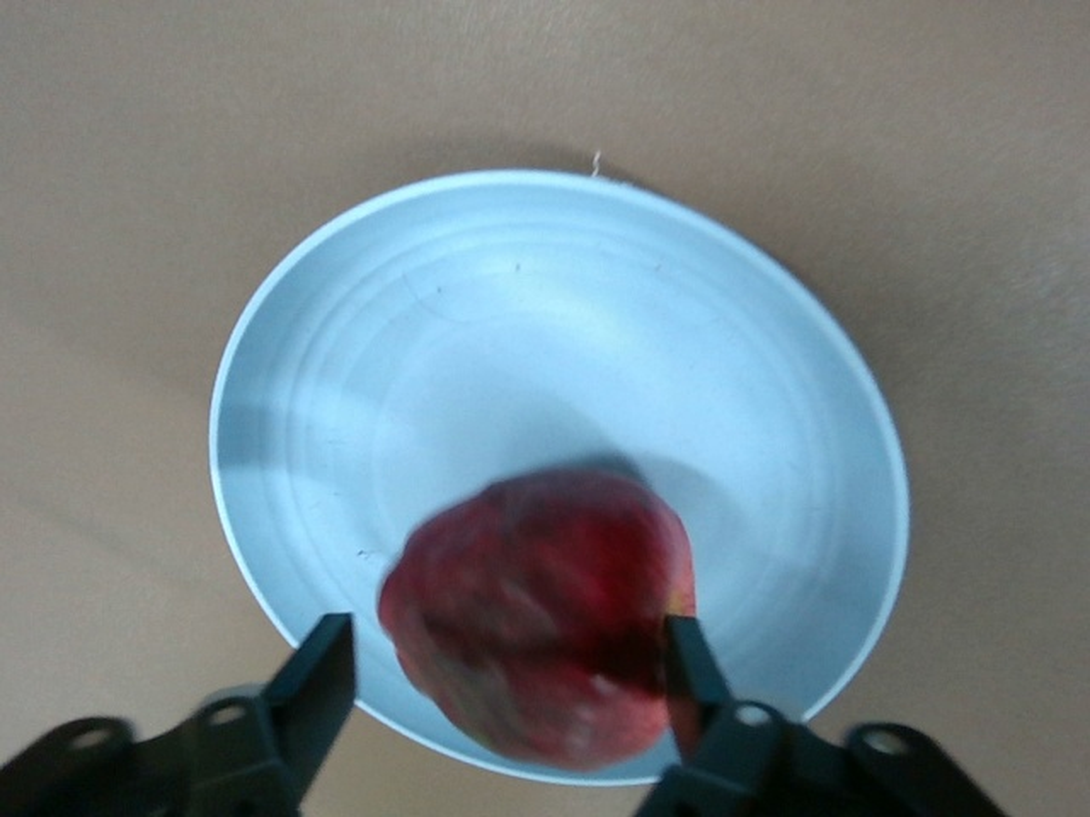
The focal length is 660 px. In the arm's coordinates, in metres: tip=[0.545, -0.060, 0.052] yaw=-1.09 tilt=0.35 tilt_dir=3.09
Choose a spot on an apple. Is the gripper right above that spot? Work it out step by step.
Apple: at (537, 613)
Going straight down, the gripper lands at: (508, 665)
Gap right in the picture ≈ 0.009 m
Gap up in the picture ≈ 0.022 m
Picture right, in the arm's axes = (cos(yaw), sin(yaw)) = (cos(-1.09), sin(-1.09)) = (0.462, -0.887)
Picture up, in the arm's axes = (-sin(yaw), cos(yaw)) = (0.887, 0.462)
Move = gap right × picture right + gap up × picture up = 0.009 × (0.462, -0.887) + 0.022 × (0.887, 0.462) = (0.024, 0.002) m
New position = tip + move = (0.545, -0.060) + (0.024, 0.002) = (0.569, -0.058) m
Length of the move = √(0.024² + 0.002²) = 0.024 m
Lined up (within 0.02 m)? 0.024 ≥ 0.02, so no
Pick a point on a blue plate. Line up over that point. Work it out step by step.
Blue plate: at (510, 342)
Going straight down, the gripper lands at: (508, 665)
Gap right in the picture ≈ -0.010 m
Gap up in the picture ≈ 0.066 m
Picture right, in the arm's axes = (cos(yaw), sin(yaw)) = (cos(-1.09), sin(-1.09)) = (0.462, -0.887)
Picture up, in the arm's axes = (-sin(yaw), cos(yaw)) = (0.887, 0.462)
Move = gap right × picture right + gap up × picture up = -0.010 × (0.462, -0.887) + 0.066 × (0.887, 0.462) = (0.054, 0.039) m
New position = tip + move = (0.545, -0.060) + (0.054, 0.039) = (0.599, -0.021) m
Length of the move = √(0.054² + 0.039²) = 0.067 m
Lined up to begin with (within 0.02 m)? 0.067 ≥ 0.02, so no
